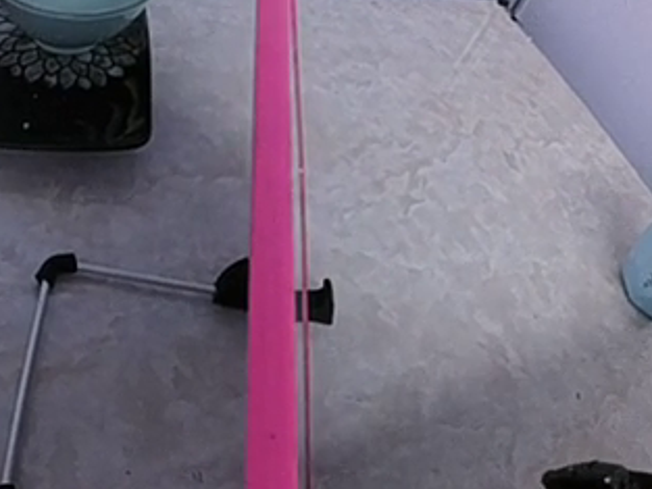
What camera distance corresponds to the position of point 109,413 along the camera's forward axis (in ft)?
1.173

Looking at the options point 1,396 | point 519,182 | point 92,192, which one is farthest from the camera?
point 519,182

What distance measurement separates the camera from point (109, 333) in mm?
384

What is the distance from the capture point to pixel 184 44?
559mm

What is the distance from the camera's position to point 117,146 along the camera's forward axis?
436 mm

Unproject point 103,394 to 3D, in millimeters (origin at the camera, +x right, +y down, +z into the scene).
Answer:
(-115, 78, 363)

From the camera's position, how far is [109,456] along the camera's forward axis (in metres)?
0.343

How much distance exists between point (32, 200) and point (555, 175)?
0.449 metres

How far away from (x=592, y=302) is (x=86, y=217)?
1.266 feet

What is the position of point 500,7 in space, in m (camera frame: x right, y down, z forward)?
(0.209, -0.279, 0.824)

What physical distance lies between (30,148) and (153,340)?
0.140 metres

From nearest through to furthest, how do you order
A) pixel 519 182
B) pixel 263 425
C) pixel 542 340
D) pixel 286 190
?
pixel 263 425 < pixel 286 190 < pixel 542 340 < pixel 519 182

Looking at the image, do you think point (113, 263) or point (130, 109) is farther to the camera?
point (130, 109)

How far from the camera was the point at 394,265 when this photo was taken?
19.65 inches

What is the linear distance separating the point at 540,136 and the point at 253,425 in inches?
25.13

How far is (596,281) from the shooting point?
0.579 meters

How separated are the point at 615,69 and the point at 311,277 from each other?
1.743ft

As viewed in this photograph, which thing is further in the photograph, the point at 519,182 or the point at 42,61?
the point at 519,182

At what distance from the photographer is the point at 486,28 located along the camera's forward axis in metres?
0.774

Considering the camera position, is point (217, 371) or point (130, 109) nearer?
point (217, 371)

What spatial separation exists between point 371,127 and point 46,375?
32.9cm

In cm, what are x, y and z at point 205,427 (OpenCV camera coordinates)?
(-6.3, 9.6, 37.4)

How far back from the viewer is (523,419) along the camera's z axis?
1.515 ft
